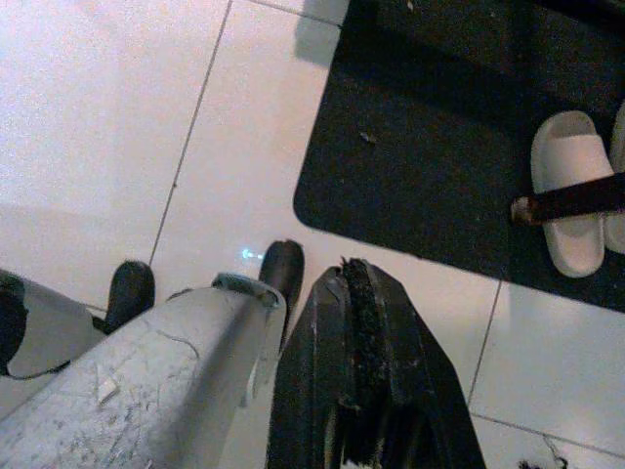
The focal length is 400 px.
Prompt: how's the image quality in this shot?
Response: grainy and a bit blurry

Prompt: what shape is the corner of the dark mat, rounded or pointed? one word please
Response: rounded

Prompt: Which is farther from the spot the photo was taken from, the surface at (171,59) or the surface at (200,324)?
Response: The surface at (171,59).

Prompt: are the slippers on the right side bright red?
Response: no, the slippers on the right are white or off-white.

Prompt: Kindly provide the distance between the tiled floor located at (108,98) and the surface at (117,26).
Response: Around 13cm.

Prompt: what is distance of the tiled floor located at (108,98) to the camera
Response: Around 65cm.

